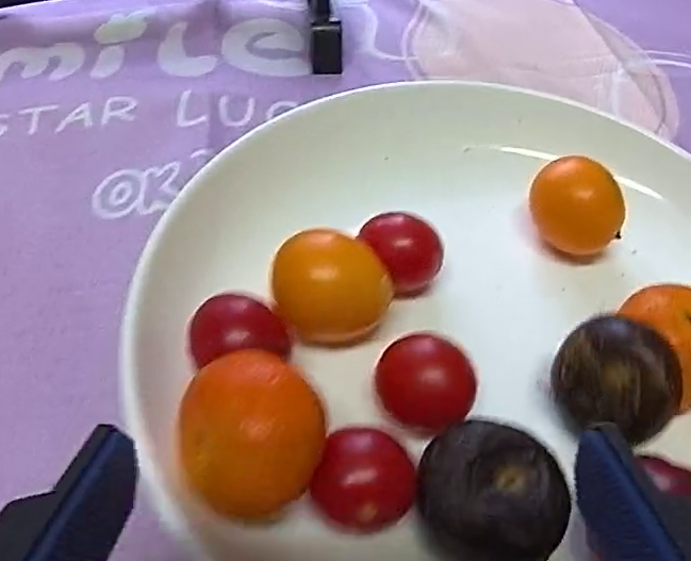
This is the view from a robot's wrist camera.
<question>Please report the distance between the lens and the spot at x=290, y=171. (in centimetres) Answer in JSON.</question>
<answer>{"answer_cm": 25}</answer>
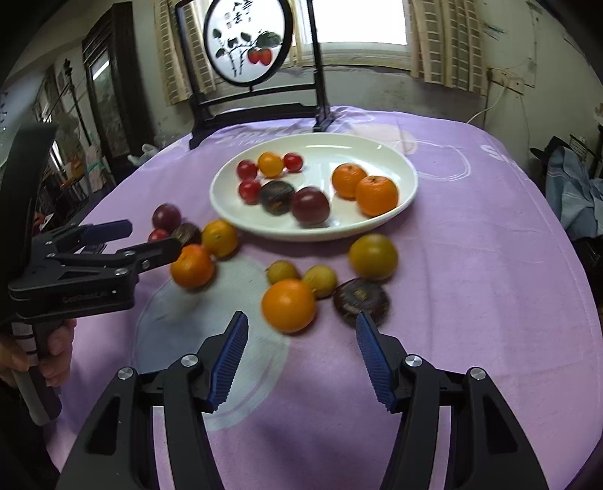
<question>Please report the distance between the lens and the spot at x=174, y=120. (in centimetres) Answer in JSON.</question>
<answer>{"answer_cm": 120}</answer>
